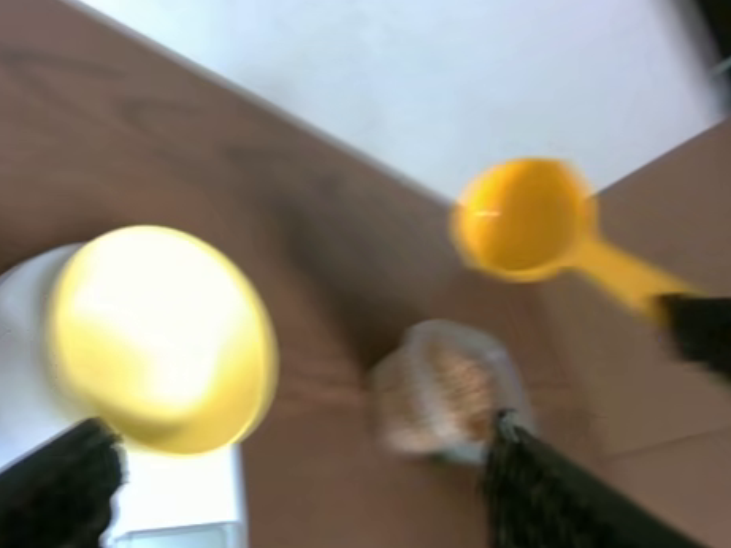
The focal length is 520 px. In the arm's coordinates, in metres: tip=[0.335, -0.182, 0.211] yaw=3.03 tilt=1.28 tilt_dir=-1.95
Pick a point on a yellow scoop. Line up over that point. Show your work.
Yellow scoop: pixel (527, 235)
Where the gripper would land: below the image
Offset right in the image: about 0.156 m
Offset up in the image: about 0.162 m
Image right, in the arm's axes = (cos(yaw), sin(yaw)) = (cos(3.03), sin(3.03)) = (-0.994, 0.111)
Image up, in the arm's axes = (-sin(yaw), cos(yaw)) = (-0.111, -0.994)
Move = offset right * image right + offset up * image up = 0.156 * (-0.994, 0.111) + 0.162 * (-0.111, -0.994) = (-0.173, -0.144) m
Goal = tip + move = (0.335, -0.182) + (-0.173, -0.144) = (0.162, -0.326) m
Length of the move = sqrt((-0.173)^2 + (-0.144)^2) = 0.225 m
Lined up before moving (within 0.02 m)? 0.225 >= 0.02, so no
